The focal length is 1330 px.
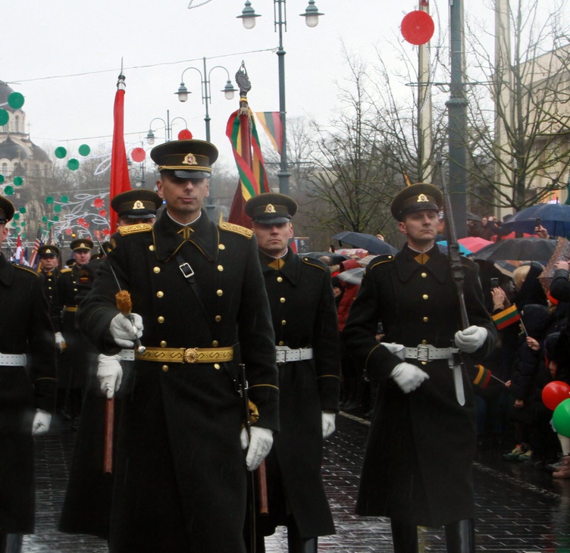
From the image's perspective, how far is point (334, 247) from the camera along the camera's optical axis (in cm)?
2944

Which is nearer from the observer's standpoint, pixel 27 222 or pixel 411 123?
pixel 411 123

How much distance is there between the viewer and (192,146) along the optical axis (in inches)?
202

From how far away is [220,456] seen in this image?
4.98 metres

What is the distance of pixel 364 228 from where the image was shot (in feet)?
104

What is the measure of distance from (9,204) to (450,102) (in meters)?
7.52

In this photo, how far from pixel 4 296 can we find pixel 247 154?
168cm

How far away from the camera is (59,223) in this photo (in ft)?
155

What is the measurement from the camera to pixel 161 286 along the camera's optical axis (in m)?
5.06

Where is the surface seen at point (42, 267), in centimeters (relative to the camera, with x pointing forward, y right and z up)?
(1693, -309, 11)

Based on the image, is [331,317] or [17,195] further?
[17,195]

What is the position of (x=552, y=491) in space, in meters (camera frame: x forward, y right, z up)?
(10.26, 2.07, -1.66)

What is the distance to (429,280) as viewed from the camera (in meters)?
6.79

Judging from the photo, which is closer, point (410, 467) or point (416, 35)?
point (410, 467)

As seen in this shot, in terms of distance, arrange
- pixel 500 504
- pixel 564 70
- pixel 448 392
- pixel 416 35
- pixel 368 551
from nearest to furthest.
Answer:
pixel 448 392
pixel 368 551
pixel 500 504
pixel 416 35
pixel 564 70

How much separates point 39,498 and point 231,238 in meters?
5.31

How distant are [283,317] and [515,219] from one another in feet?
28.5

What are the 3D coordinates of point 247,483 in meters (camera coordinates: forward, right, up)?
(5.25, -0.15, -0.82)

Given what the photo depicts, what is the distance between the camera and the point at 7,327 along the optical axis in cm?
670

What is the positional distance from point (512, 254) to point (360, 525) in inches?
194

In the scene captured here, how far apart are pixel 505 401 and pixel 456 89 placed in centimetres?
350

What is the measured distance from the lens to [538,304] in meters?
11.9

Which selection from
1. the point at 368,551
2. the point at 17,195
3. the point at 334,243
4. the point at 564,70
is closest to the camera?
the point at 368,551
